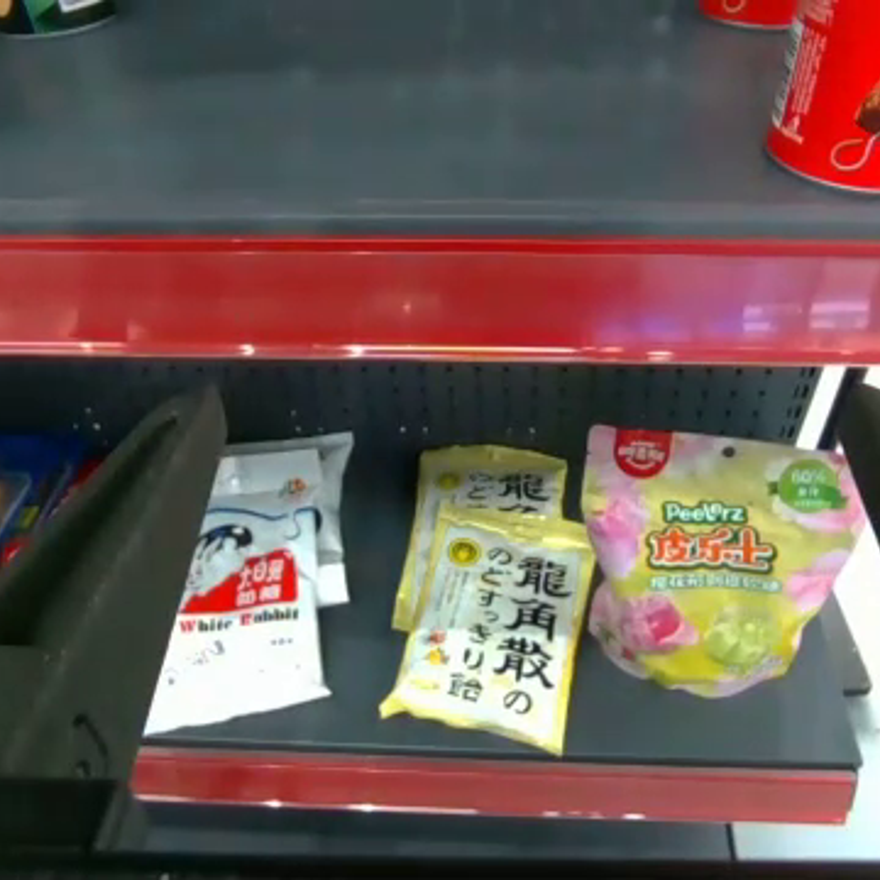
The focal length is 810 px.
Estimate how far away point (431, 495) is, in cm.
70.7
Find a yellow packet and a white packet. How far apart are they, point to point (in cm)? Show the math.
Yellow packet: pixel (509, 573), depth ≈ 64.7 cm
White packet: pixel (243, 656), depth ≈ 59.9 cm
Offset across the image ≈ 20.8 cm
Depth offset = 64.7 - 59.9 = 4.8 cm
Distance = √(offset across the image² + depth offset²) = √(20.8² + 4.8²) = 21.3 cm
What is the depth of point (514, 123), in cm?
31.4
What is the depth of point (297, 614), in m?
0.61
